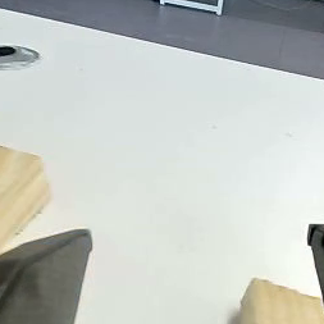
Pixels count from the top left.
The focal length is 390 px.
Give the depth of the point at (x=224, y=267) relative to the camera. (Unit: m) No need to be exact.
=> It's roughly 0.17 meters from the lens.
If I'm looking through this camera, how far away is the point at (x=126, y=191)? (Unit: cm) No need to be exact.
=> 21 centimeters or so.
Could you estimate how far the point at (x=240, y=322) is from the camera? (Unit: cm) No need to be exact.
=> Maybe 15 centimeters.
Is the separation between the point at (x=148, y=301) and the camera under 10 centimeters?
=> No.
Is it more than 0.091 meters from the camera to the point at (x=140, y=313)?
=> Yes.
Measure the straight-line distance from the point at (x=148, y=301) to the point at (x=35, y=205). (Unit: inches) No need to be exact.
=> They're about 3 inches apart.
